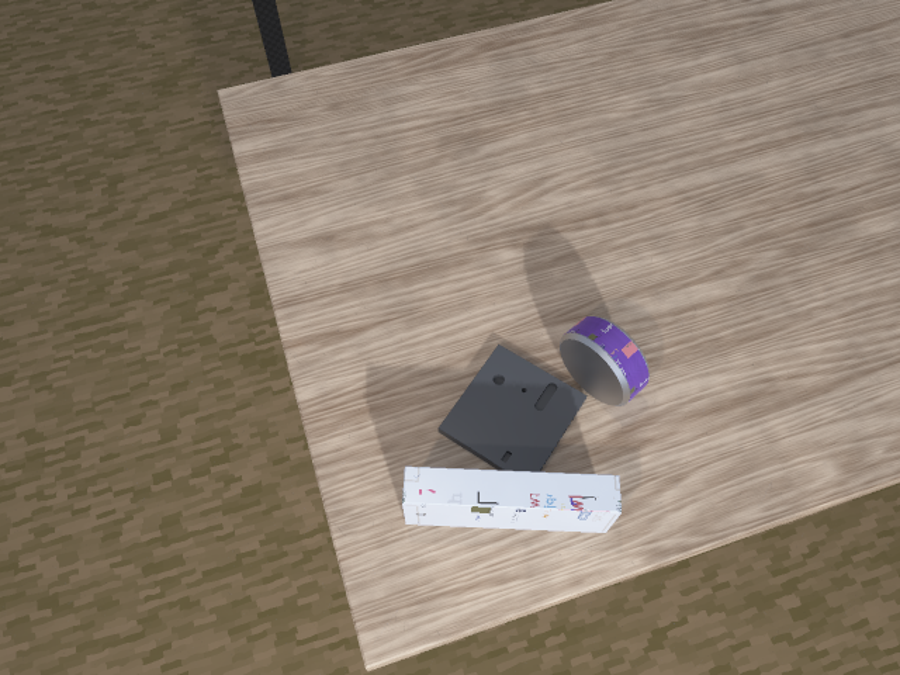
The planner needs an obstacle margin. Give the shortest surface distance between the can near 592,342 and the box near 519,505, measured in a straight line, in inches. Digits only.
3.1
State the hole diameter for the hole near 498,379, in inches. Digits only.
0.4
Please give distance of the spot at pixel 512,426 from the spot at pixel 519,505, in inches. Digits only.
4.3
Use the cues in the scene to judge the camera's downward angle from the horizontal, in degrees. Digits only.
62
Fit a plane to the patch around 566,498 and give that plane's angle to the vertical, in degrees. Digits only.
90
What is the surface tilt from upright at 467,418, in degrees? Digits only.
90
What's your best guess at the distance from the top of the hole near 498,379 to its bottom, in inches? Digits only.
0.3
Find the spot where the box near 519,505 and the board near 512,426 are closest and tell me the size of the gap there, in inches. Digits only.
0.2
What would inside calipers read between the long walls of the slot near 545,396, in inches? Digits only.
0.4
